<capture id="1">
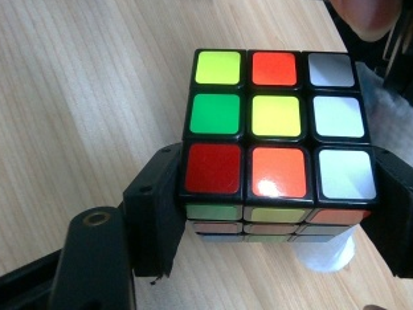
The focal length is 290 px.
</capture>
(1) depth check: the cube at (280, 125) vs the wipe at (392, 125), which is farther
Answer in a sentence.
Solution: Of the cube at (280, 125) and the wipe at (392, 125), the one with the larger depth is the wipe.
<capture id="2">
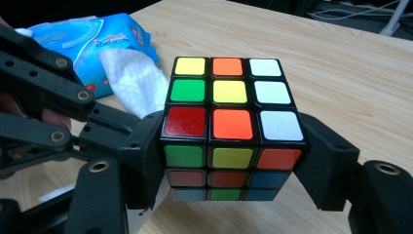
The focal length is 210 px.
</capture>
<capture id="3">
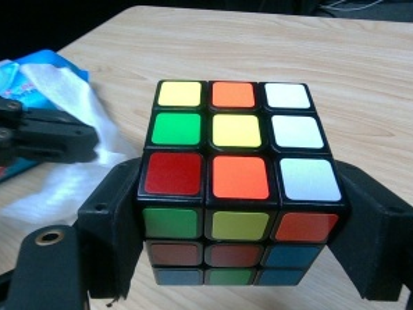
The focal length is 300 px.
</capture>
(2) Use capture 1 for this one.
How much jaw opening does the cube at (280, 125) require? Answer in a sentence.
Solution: Edge to edge, the cube at (280, 125) spans 4.8 centimeters.
